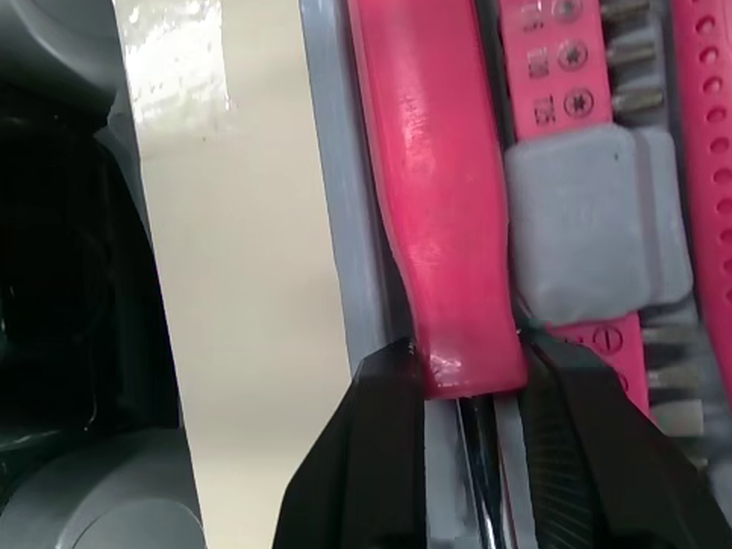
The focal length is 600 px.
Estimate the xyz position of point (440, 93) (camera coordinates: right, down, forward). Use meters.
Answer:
(0.011, -0.028, 0.092)

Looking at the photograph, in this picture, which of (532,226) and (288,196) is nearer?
(532,226)

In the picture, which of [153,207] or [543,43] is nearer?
[543,43]

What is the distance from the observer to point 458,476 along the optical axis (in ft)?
0.35

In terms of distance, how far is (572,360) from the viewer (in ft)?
0.27

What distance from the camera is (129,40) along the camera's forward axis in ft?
0.50

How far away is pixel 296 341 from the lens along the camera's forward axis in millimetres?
139

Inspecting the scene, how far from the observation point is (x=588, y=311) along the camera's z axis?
0.309 ft

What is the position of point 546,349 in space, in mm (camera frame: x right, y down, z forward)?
(27, 11, 87)

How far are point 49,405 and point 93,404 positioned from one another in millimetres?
18

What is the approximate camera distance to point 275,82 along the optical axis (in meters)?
0.14

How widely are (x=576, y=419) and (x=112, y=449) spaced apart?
0.25 metres

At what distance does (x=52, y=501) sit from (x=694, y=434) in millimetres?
249

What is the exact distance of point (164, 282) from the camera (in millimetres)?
152

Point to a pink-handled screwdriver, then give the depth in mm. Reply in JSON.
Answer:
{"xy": [431, 158], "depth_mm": 92}

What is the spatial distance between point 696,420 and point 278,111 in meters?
0.10

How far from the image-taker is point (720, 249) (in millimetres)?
89

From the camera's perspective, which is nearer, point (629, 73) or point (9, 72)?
point (629, 73)
